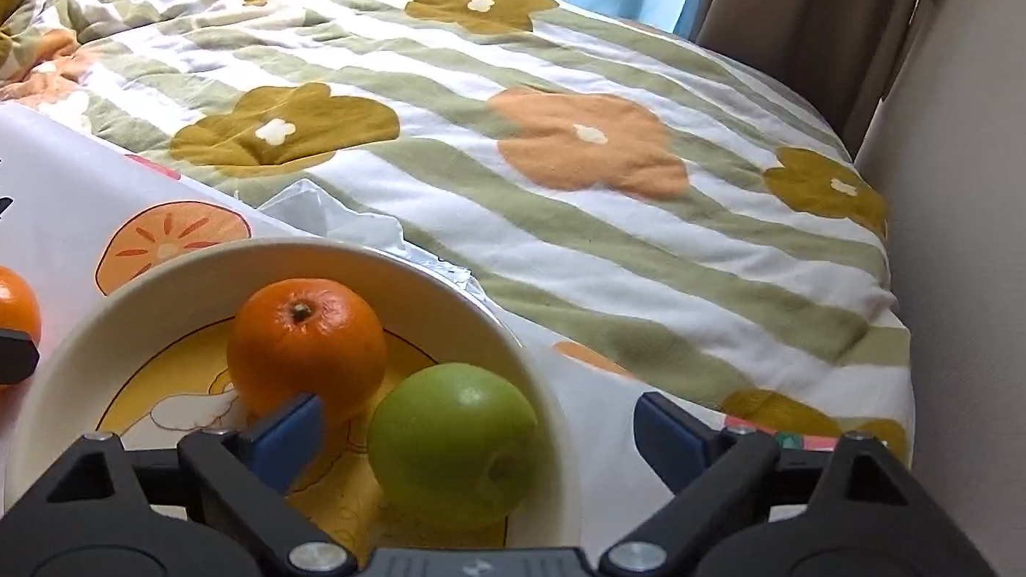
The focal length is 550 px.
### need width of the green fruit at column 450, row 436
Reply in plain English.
Measured across, the green fruit at column 450, row 436 comes to 0.05 metres.

